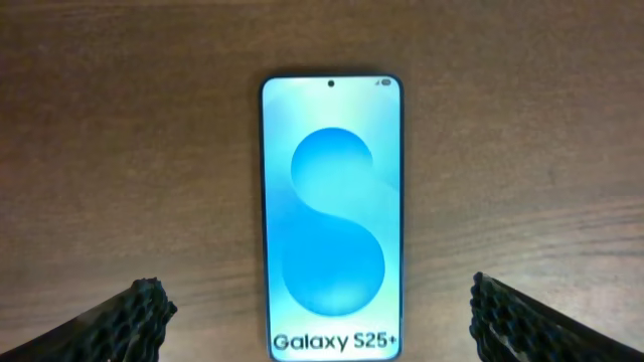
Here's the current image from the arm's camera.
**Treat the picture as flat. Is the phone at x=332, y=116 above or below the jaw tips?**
In the picture, the phone at x=332, y=116 is above the jaw tips.

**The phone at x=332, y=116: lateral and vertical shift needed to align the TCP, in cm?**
Slide 0.6 cm right and 2.7 cm up.

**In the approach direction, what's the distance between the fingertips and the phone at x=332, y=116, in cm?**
9.9 cm forward.

